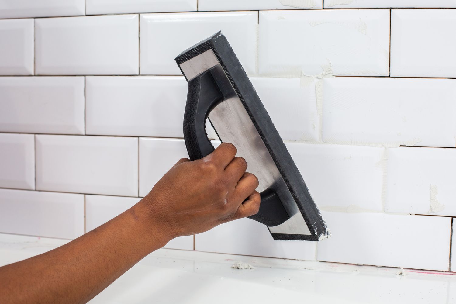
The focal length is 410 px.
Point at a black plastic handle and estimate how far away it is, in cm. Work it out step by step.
Location: (201, 145)
Opposite edges: (189, 81), (271, 225)
Apparent size = √((271 − 189)² + (225 − 81)²) = 166 px
Actual size ≈ 16.4 cm
Depth = focal length × actual size ÷ apparent size = 410 × 16.4 ÷ 166 = 40.5 cm
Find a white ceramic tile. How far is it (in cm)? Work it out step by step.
Location: (387, 240)
Opposite edges: (320, 241), (449, 243)
Apparent size = √((449 − 320)² + (243 − 241)²) = 129 px
Actual size ≈ 16.2 cm
Depth = focal length × actual size ÷ apparent size = 410 × 16.2 ÷ 129 = 51.5 cm
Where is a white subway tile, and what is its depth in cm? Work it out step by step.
Location: (323, 42)
Opposite edges: (259, 43), (388, 41)
Apparent size = √((388 − 259)² + (43 − 41)²) = 129 px
Actual size ≈ 16.1 cm
Depth = focal length × actual size ÷ apparent size = 410 × 16.1 ÷ 129 = 51.2 cm
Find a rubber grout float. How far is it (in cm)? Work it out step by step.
Location: (248, 137)
Opposite edges: (190, 48), (309, 239)
Apparent size = √((309 − 190)² + (239 − 48)²) = 225 px
Actual size ≈ 23.2 cm
Depth = focal length × actual size ÷ apparent size = 410 × 23.2 ÷ 225 = 42.3 cm
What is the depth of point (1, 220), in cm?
62.4
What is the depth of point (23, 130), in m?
0.60
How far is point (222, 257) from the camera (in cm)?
55.5
